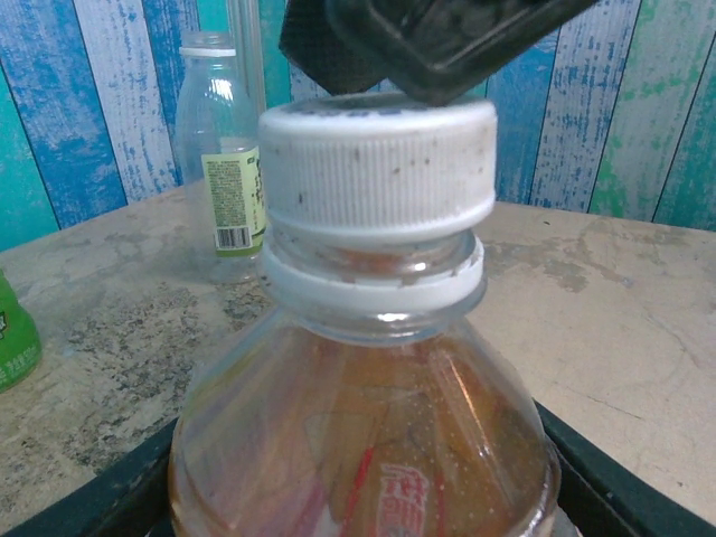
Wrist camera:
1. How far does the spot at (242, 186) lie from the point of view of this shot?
It's about 34.8 cm away.
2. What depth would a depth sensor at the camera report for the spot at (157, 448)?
About 6.7 cm from the camera.
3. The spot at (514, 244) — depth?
Roughly 47.3 cm from the viewpoint.
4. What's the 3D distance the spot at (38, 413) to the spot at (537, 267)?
Estimated: 40.9 cm.
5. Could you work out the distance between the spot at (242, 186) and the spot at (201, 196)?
They're about 3.4 cm apart.
